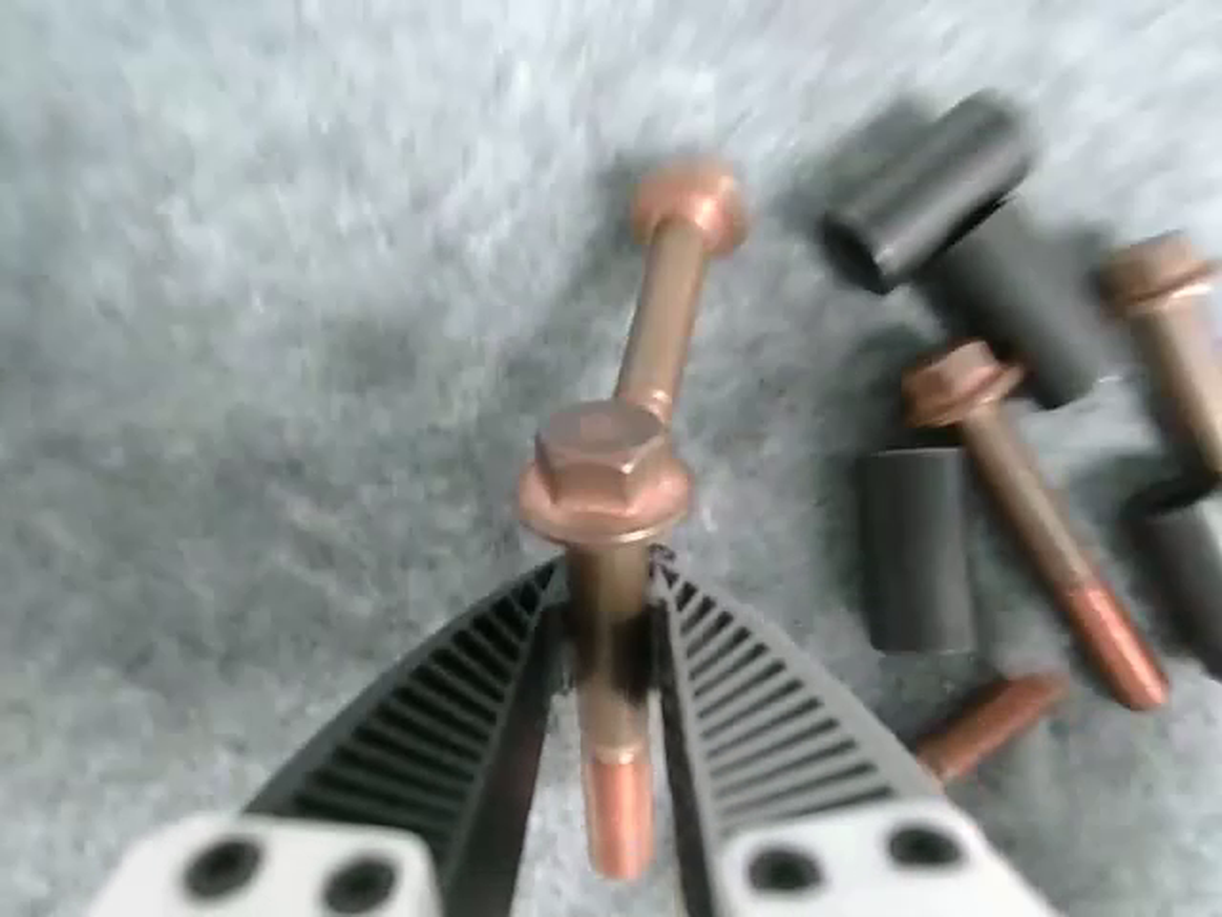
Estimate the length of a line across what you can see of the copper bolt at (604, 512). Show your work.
True size ≈ 1.9 cm
Edge pixels: (519, 500), (672, 522)
Size in the image = √((672 - 519)² + (522 - 500)²) = 155 px
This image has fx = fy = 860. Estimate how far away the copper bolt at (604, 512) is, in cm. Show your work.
Distance from the camera = focal length × true size / size in the image = 860 × 1.9 / 155 = 10.5 cm
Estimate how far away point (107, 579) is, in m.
0.144
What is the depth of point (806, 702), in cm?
9.2
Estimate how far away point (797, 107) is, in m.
0.155
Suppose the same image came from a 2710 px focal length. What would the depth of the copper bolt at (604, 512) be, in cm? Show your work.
Distance from the camera = focal length × true size / size in the image = 2710 × 1.9 / 155 = 33.2 cm
